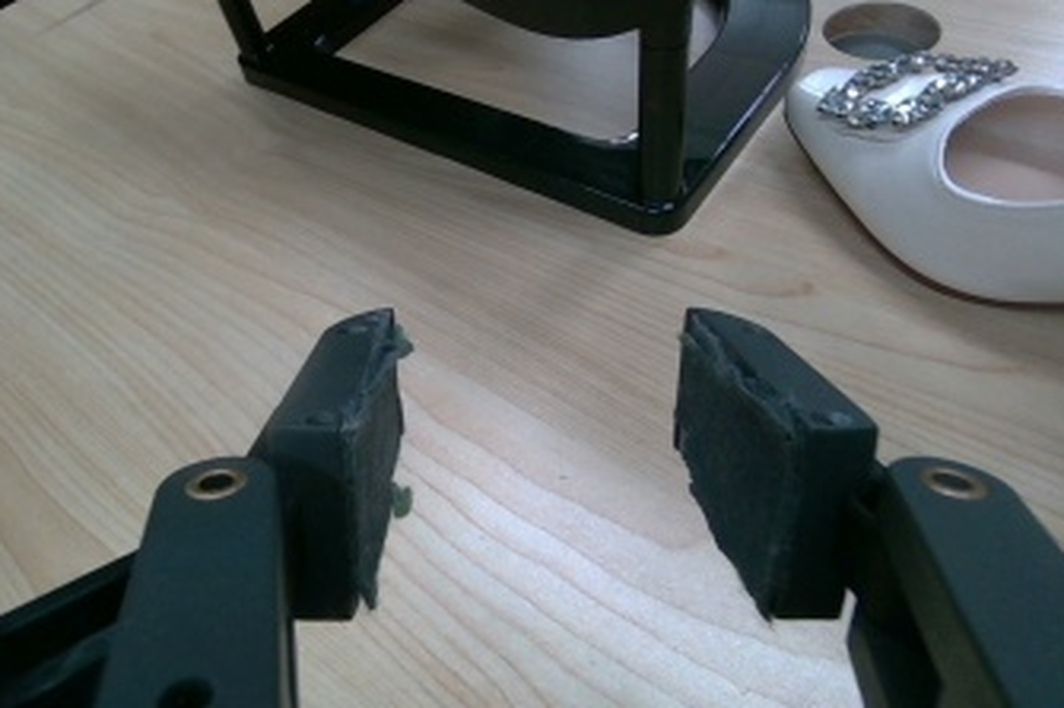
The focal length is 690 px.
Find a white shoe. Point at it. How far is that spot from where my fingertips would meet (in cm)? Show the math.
Where the fingertips would meet: at (538, 366), depth ≈ 11.2 cm
White shoe: at (1059, 157), depth ≈ 23.5 cm
Forward = object depth − fingertip depth = 23.5 − 11.2 = 12.3 cm
Right of the fingertips ≈ 18.9 cm
Down from the fingertips ≈ -6.5 cm
Total distance = √(forward² + right² + down²) = √(12.3² + 18.9² + (-6.5)²) = 23.5 cm
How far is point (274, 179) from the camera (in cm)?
32.9
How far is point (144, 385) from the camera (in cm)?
26.6
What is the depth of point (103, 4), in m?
0.485
